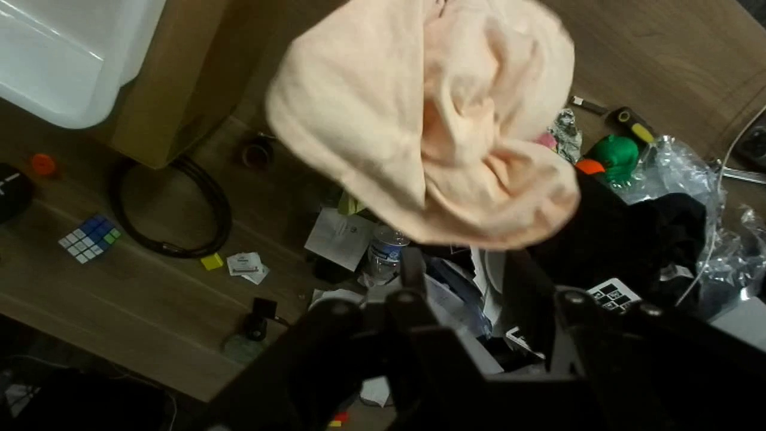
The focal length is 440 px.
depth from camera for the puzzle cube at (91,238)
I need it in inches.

30.8 in

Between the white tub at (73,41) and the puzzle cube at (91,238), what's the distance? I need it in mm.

488 mm

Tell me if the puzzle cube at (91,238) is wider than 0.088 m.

No

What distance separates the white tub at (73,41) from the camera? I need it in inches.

15.9 in

